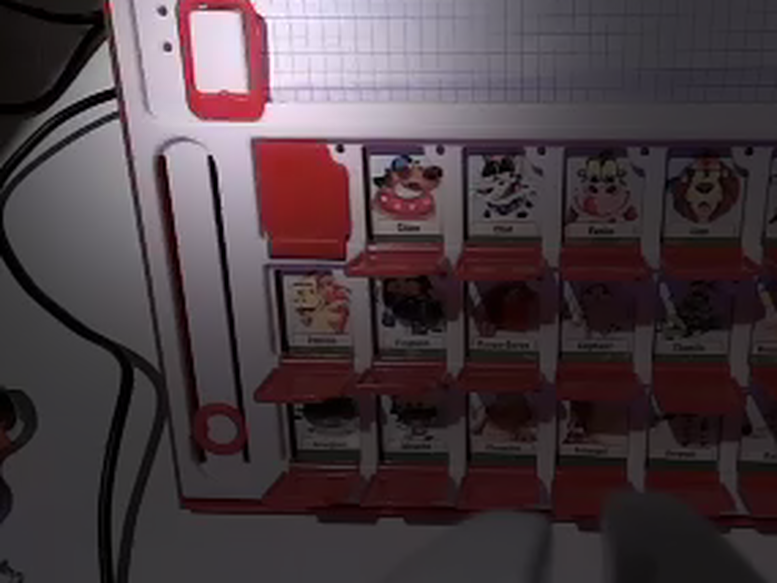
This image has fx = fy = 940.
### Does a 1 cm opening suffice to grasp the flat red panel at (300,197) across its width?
No.

